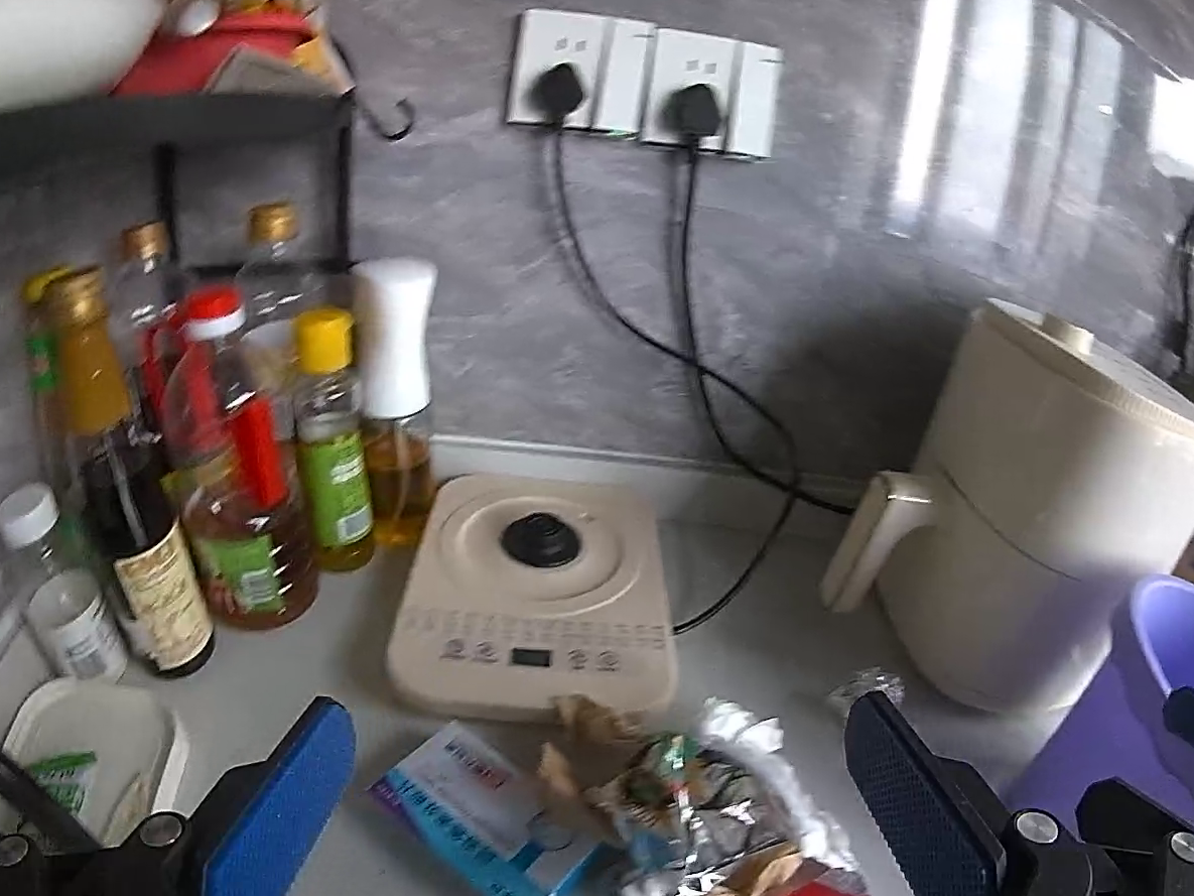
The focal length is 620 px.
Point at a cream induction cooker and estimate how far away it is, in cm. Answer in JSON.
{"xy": [533, 598], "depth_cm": 39.4}
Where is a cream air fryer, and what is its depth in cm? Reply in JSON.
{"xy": [1064, 476], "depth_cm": 28.1}
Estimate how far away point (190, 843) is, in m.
0.063
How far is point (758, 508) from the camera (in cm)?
52.6
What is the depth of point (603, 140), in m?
0.364
